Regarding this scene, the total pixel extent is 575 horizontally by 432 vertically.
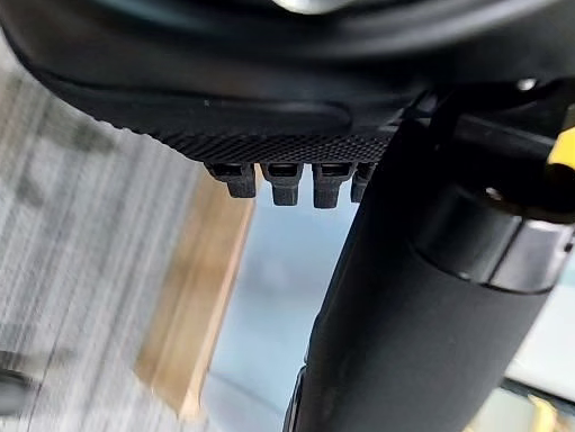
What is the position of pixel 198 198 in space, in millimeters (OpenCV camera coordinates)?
(-178, -33, 708)

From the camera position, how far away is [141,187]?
2.292 feet

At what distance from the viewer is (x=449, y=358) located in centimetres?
6.0

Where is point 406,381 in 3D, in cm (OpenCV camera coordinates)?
(2.3, 3.2, 6.4)

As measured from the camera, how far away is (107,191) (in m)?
0.657

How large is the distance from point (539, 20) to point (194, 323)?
0.625m

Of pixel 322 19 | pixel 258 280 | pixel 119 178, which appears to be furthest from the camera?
pixel 119 178

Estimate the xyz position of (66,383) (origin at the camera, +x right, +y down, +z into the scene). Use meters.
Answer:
(-0.401, 0.306, 0.642)

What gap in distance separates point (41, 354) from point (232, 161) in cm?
70.5

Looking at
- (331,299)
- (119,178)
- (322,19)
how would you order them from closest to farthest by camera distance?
(322,19) → (331,299) → (119,178)

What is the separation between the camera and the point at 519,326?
0.057 meters

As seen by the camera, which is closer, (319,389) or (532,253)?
(532,253)

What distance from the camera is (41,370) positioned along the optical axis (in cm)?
61.2

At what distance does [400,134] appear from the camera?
0.200 ft

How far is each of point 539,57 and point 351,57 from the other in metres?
0.025

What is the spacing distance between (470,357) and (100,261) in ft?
2.347

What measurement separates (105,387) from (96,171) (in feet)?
1.387

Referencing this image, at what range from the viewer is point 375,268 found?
0.200ft

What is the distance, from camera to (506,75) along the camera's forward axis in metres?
0.048

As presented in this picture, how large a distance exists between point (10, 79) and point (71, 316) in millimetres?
397

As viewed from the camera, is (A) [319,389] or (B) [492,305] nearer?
(B) [492,305]

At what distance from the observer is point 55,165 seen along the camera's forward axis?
23.53 inches

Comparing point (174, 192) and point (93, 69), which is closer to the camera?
point (93, 69)
